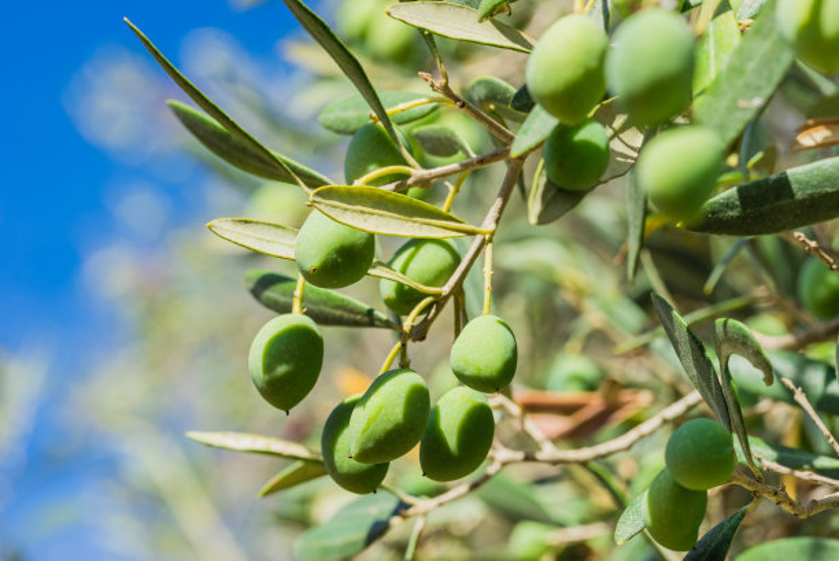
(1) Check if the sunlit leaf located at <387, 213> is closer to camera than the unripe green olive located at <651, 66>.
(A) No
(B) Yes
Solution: (A)
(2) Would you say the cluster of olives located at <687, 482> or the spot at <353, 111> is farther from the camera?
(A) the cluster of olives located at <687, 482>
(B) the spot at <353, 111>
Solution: (B)
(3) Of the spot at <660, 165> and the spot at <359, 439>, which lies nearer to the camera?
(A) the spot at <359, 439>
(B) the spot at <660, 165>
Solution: (B)
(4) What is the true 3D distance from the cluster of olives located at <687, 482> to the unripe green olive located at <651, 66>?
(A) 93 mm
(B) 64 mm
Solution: (A)
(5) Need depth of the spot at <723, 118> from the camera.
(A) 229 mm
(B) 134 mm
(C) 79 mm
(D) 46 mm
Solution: (A)
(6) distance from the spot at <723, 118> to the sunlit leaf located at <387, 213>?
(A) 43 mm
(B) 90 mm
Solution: (B)
